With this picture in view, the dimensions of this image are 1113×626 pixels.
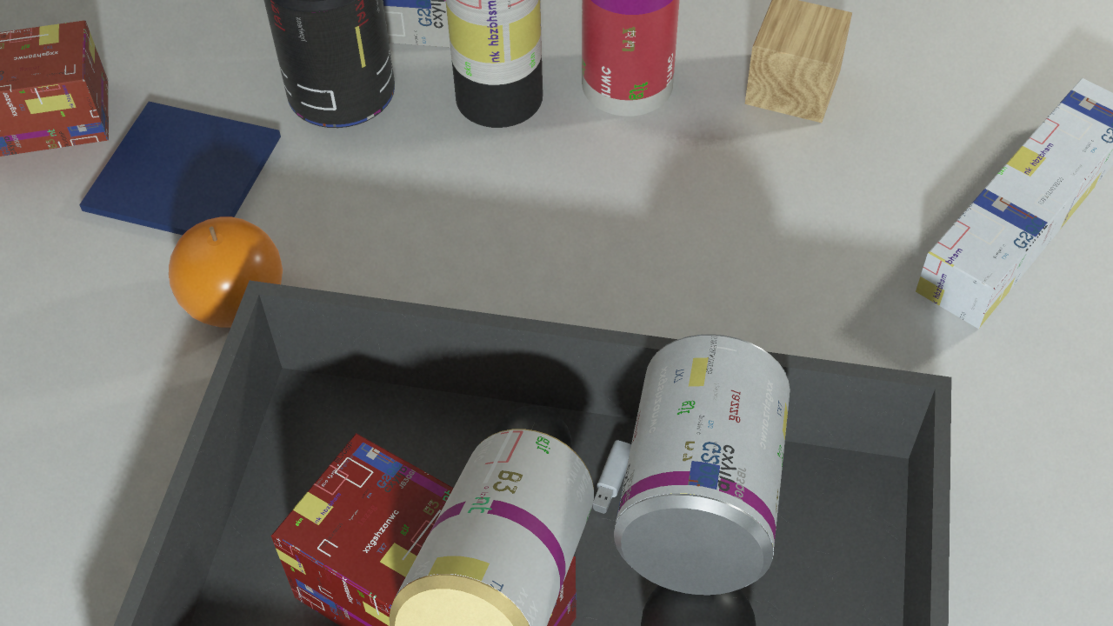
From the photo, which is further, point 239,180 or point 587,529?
point 239,180

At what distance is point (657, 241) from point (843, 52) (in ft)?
0.64

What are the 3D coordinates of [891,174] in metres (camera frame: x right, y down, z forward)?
(0.219, -0.090, 0.900)

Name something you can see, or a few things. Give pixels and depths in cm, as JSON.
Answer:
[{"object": "plug", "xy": [611, 476], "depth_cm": 75.3}]

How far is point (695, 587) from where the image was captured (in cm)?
65.4

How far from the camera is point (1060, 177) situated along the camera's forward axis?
844 mm

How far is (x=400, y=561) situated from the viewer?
2.158 feet

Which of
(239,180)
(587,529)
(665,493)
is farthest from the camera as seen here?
(239,180)

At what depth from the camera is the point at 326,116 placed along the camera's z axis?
0.92 metres

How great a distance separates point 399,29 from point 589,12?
0.16m

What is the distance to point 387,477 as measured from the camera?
2.247ft

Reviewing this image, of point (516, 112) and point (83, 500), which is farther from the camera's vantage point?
point (516, 112)

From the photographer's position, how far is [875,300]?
839 mm

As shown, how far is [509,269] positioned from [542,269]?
2.0 cm

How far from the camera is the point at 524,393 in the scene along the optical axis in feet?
2.58

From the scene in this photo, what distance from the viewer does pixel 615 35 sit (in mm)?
878

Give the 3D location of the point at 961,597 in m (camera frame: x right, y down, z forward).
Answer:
(0.212, 0.149, 0.723)

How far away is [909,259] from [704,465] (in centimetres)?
29.6
